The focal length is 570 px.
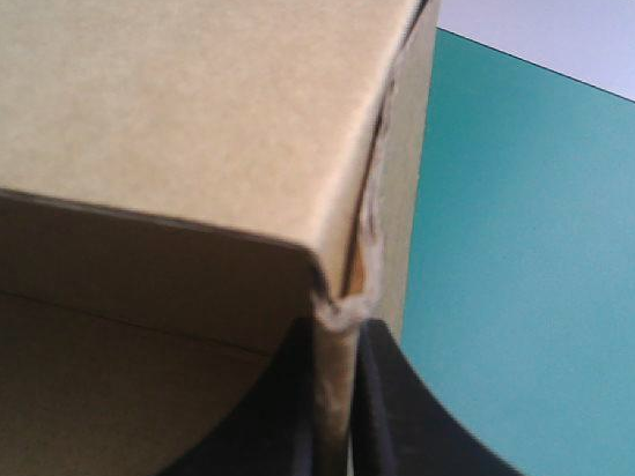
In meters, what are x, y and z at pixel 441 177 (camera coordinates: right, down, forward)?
(0.080, -0.039, 0.365)

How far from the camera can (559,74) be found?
1.416 ft

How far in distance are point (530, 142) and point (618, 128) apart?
0.064 meters

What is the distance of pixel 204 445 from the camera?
75 millimetres

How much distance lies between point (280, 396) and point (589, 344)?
9.92 inches

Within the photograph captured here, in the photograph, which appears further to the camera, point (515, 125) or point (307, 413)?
point (515, 125)

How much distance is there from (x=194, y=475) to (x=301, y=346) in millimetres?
39

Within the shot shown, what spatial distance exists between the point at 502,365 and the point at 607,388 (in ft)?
0.162

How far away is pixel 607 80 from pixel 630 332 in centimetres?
21.7

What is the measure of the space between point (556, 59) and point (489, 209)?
6.86 inches

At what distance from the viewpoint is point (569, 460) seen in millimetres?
258

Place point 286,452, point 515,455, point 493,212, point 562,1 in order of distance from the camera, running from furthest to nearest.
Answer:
point 562,1, point 493,212, point 515,455, point 286,452

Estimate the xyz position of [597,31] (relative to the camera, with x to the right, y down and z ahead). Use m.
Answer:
(0.231, -0.171, 0.463)

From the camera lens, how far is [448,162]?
0.372 metres

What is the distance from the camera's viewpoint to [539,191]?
14.03 inches

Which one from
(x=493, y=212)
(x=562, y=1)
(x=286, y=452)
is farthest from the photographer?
(x=562, y=1)

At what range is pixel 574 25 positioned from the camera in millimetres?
468

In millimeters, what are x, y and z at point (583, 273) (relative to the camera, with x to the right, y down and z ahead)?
(148, 20, 319)

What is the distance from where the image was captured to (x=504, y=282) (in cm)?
31.6

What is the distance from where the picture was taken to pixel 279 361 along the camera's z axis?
0.326 ft

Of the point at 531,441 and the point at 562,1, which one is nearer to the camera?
the point at 531,441

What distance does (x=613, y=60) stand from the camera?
43.8cm

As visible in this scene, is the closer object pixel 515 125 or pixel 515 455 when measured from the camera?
pixel 515 455
